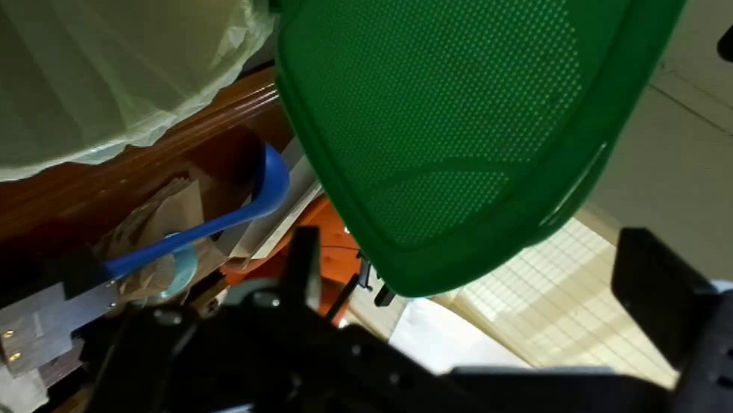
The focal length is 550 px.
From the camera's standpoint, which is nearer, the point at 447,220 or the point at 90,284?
the point at 447,220

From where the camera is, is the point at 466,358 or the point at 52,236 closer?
the point at 52,236

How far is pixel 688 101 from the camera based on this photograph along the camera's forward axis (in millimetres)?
1133

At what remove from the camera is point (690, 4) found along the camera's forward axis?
1.047 meters

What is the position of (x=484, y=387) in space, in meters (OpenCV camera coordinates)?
(0.020, 0.030, 0.093)

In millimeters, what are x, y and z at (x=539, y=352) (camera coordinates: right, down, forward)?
(677, 568, 2174)

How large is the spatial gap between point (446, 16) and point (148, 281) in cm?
36.1

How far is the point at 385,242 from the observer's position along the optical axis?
32.5cm

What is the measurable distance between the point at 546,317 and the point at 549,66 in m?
1.982

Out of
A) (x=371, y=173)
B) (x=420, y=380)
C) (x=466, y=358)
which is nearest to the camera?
(x=420, y=380)

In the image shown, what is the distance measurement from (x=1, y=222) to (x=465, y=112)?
0.330 m

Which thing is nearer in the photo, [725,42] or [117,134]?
[117,134]

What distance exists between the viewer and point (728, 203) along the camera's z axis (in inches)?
40.46

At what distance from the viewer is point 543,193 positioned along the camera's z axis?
9.38 inches

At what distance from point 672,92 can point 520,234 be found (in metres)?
1.087

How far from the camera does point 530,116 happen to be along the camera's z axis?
237 millimetres

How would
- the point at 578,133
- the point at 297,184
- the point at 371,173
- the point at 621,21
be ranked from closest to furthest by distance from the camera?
1. the point at 621,21
2. the point at 578,133
3. the point at 371,173
4. the point at 297,184

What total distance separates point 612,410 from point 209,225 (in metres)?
0.467

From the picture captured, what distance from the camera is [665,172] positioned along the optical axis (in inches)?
40.36

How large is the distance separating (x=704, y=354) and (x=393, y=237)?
9.07 inches

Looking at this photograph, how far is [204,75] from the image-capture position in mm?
327

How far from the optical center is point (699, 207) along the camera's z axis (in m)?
0.987

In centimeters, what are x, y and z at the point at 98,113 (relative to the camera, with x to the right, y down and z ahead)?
(-14.9, -5.2, 30.2)
